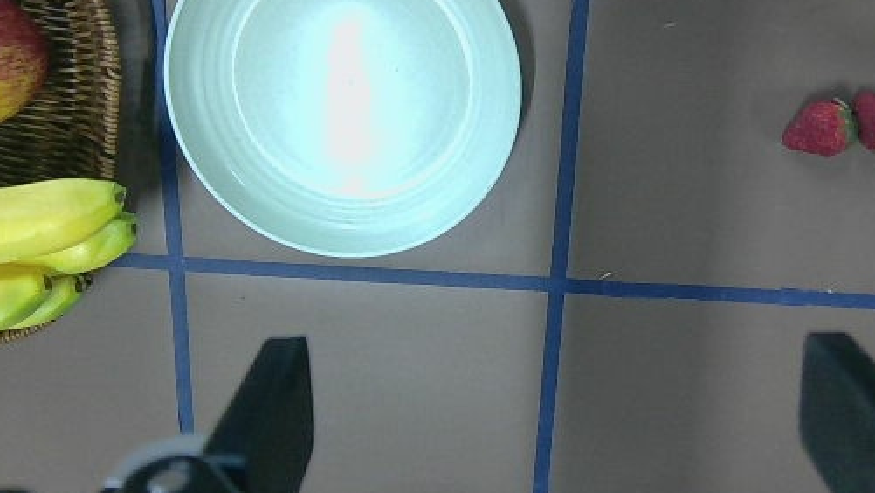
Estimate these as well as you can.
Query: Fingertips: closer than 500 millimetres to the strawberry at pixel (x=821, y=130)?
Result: yes
